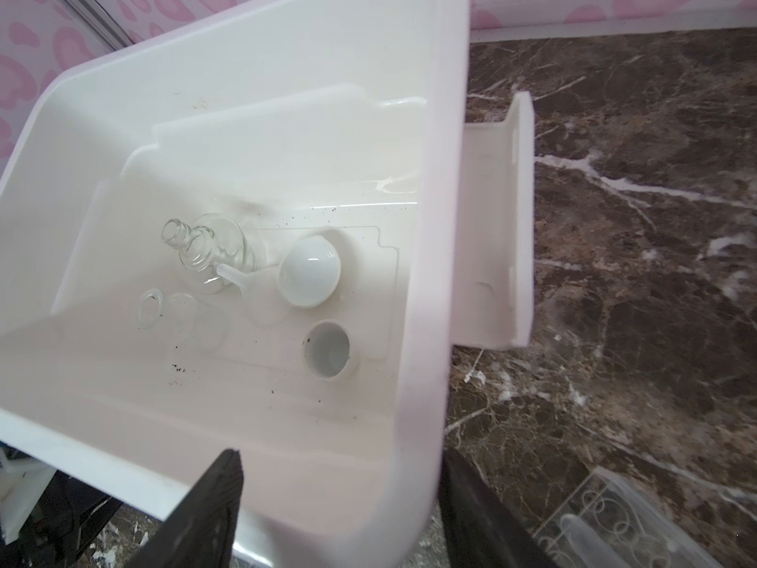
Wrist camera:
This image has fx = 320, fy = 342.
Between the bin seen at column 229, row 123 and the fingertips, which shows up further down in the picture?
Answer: the fingertips
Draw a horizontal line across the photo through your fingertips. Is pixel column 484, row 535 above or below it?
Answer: below
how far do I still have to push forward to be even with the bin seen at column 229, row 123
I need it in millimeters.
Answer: ~223 millimeters
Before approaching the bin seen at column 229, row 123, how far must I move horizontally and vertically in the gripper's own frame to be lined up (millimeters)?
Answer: left by 83 millimeters; up by 81 millimeters
